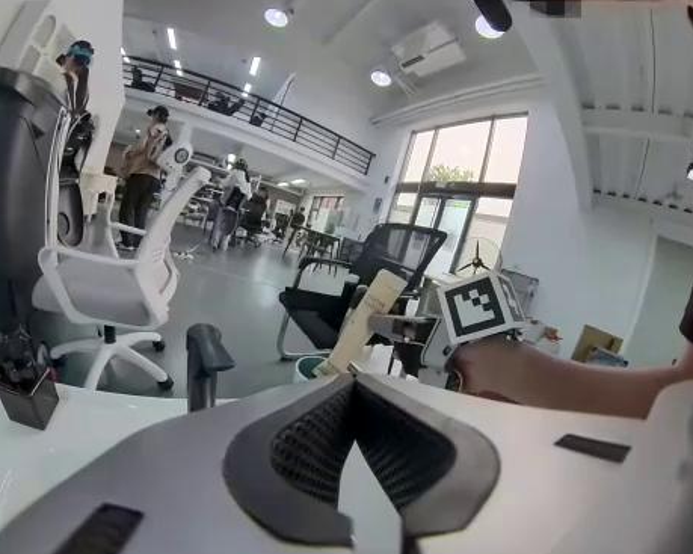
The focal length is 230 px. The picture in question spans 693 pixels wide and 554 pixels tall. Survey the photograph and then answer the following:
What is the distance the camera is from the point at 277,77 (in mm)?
4447

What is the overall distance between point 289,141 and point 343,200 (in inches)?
90.63

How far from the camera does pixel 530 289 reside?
285.1cm

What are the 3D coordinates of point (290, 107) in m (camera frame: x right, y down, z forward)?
(-1.462, -4.303, 4.874)

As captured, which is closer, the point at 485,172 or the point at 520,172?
the point at 520,172

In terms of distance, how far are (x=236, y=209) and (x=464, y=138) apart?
482.6cm

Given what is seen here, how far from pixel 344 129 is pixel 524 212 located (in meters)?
4.92

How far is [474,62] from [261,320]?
612.5 cm

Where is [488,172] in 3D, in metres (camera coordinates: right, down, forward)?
(2.742, -1.991, 3.688)

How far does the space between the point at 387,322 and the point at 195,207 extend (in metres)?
5.44

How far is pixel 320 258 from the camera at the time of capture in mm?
1230

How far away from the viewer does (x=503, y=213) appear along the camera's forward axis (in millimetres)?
3446

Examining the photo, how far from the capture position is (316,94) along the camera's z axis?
4889 mm

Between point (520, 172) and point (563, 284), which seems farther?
point (520, 172)

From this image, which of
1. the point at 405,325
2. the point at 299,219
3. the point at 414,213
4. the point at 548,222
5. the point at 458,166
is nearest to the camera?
the point at 405,325

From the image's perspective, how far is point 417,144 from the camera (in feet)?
17.28

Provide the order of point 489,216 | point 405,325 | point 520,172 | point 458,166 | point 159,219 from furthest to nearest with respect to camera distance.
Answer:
1. point 458,166
2. point 489,216
3. point 520,172
4. point 159,219
5. point 405,325

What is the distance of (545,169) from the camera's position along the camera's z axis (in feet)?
8.86

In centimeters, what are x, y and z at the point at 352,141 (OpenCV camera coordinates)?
(15.2, -379.8, 573.0)

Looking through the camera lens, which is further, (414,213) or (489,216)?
(414,213)

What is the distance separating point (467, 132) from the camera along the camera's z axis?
4.08 metres

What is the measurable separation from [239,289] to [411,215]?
435.7cm

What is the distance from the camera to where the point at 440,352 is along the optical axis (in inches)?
8.97
